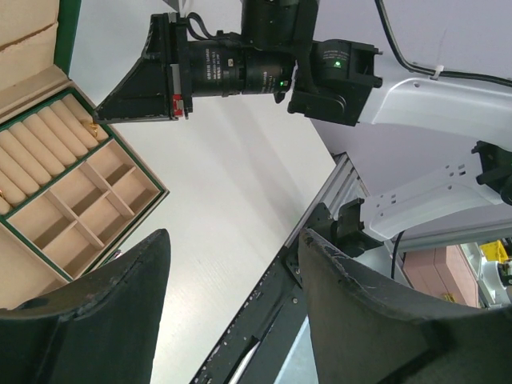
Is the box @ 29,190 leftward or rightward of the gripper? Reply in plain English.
For alignment with the box @ 29,190, the direction of travel is left.
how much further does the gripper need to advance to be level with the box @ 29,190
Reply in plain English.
In the gripper's forward direction, the gap from the tips to the box @ 29,190 measures 12.9 centimetres.
